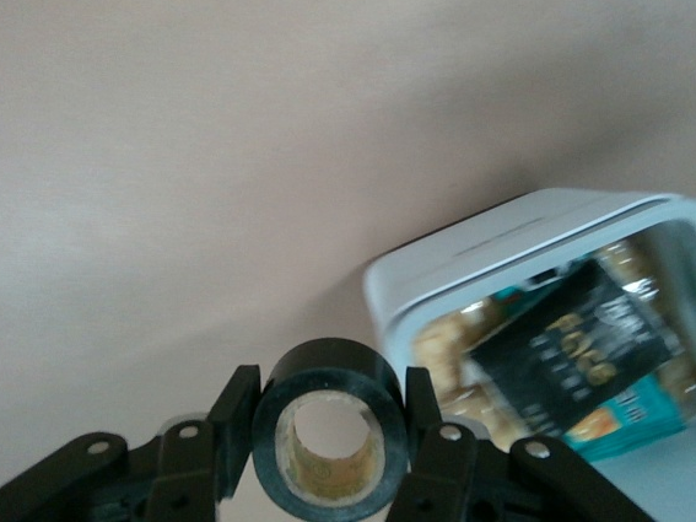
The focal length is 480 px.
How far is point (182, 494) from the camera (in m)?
0.088
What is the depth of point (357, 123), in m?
0.296
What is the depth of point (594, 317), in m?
0.201
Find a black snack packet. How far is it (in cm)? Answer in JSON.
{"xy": [580, 346], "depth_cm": 20.0}
